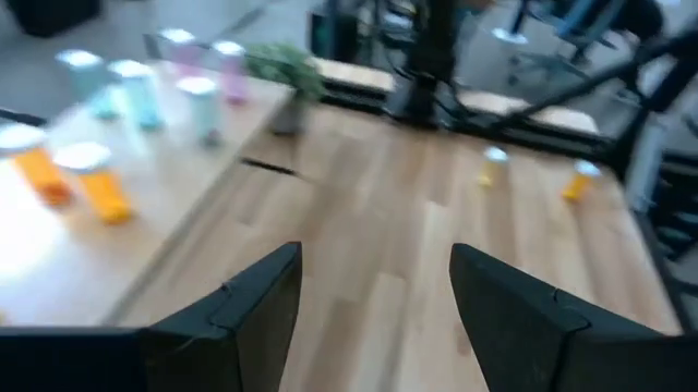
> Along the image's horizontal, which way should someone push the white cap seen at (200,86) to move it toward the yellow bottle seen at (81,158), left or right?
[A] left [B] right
[A] left
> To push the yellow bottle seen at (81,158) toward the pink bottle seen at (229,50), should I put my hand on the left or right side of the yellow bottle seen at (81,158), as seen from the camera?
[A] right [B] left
[B] left
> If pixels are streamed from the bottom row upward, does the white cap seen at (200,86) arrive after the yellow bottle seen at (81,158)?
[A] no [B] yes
[B] yes
